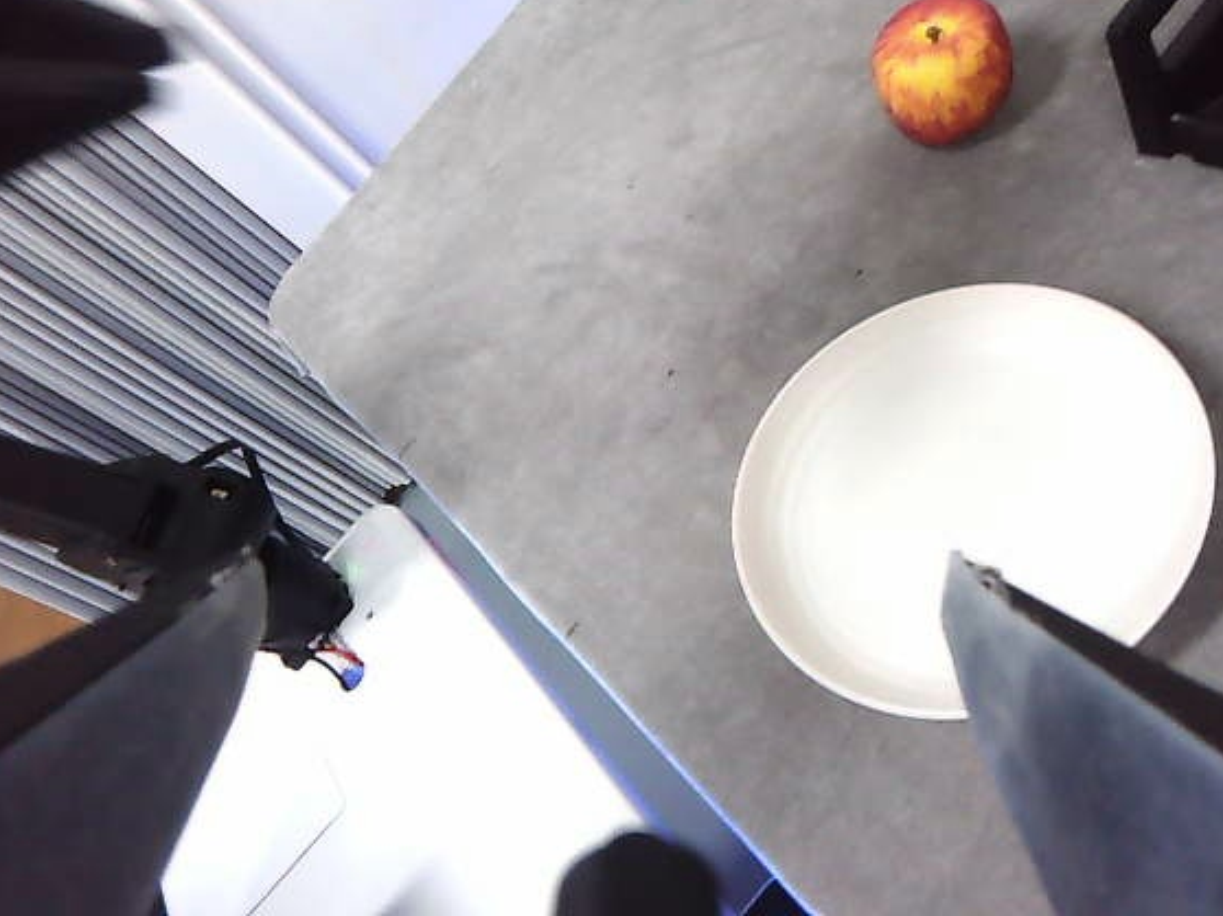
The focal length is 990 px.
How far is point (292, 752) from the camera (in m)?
0.587
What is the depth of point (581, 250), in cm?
68.7
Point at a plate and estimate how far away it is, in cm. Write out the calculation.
Position in the image: (1007, 424)
Edges: (746, 591), (1196, 395)
Apparent size = sqrt((1196 - 746)**2 + (591 - 395)**2) = 491 px
True size ~ 20.0 cm
Depth = focal length * true size / apparent size = 990 * 20.0 / 491 = 40.3 cm
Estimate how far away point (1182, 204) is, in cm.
45.1
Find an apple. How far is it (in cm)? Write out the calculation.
Position in the image: (943, 55)
Edges: (912, 3), (976, 130)
Apparent size = sqrt((976 - 912)**2 + (130 - 3)**2) = 142 px
True size ~ 7.5 cm
Depth = focal length * true size / apparent size = 990 * 7.5 / 142 = 52.3 cm
